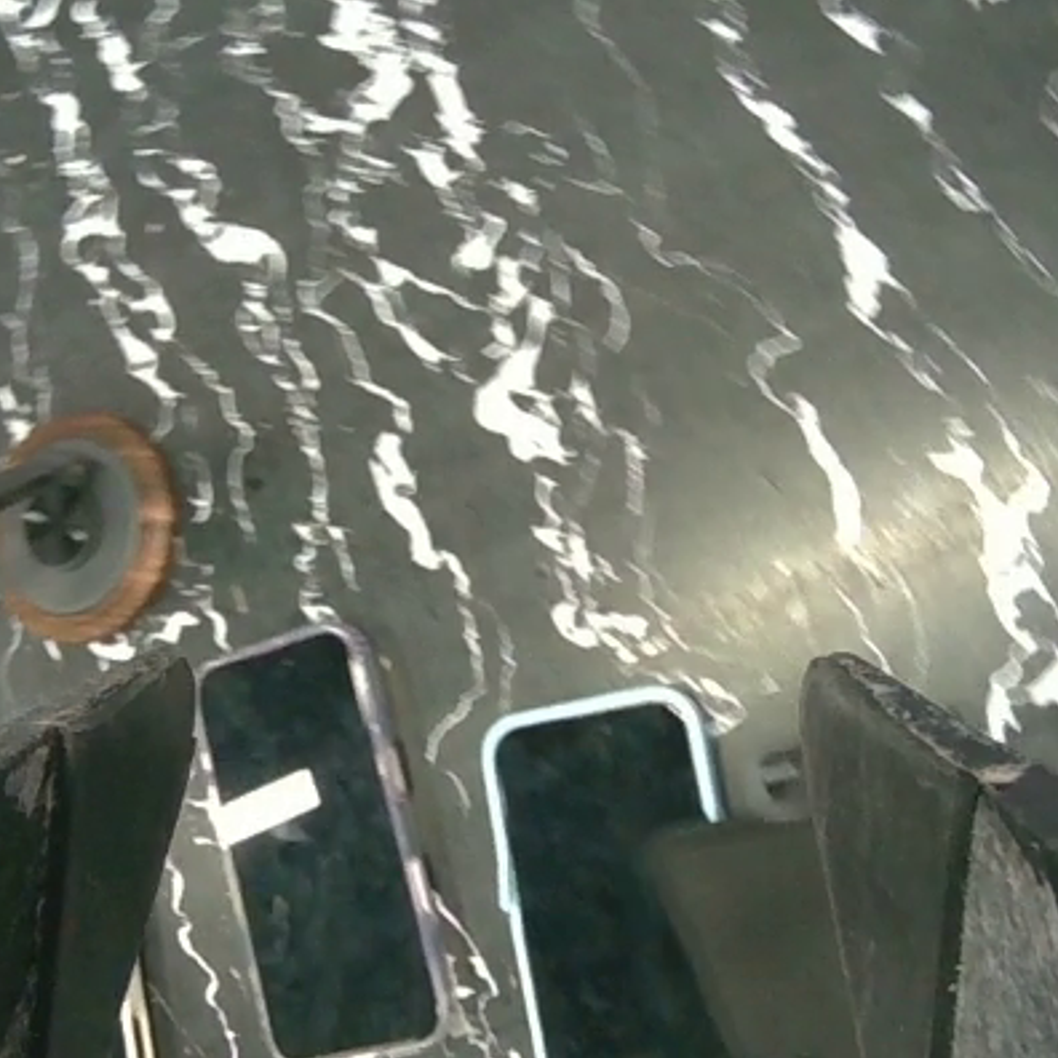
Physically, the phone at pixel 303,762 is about 15.0 cm in length.
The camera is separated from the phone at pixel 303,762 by 41.6 cm.
